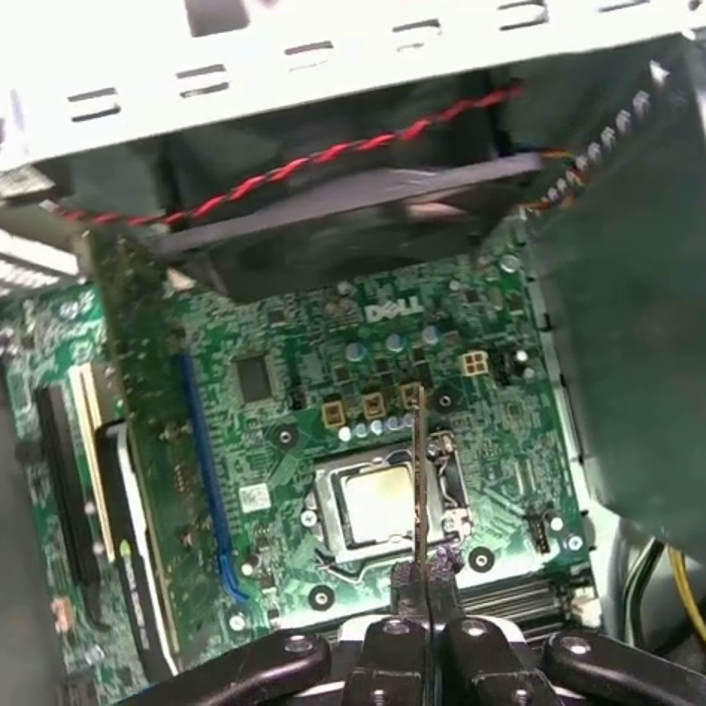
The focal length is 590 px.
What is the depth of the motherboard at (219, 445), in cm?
27.2
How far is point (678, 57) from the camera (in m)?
0.14
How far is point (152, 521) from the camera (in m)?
0.20
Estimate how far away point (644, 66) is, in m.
0.15
